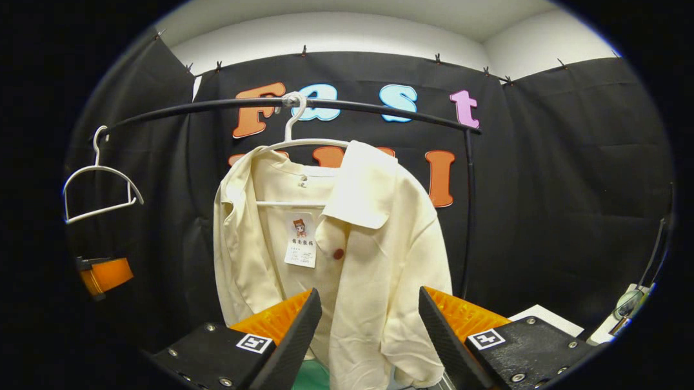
- depth at the spot at (251, 81) (cm): 95.7
- camera depth of the black rail at (364, 107) (cm): 34.2
- lens-to-cream shirt at (338, 265) distance (cm): 24.2
- depth to the spot at (280, 242) (cm): 31.6
- the spot at (475, 299) distance from lens (cm): 101.7
- distance from camera to the spot at (468, 321) (cm): 7.4
- camera range to the spot at (477, 328) (cm): 6.5
- the spot at (521, 303) depth value (cm): 96.7
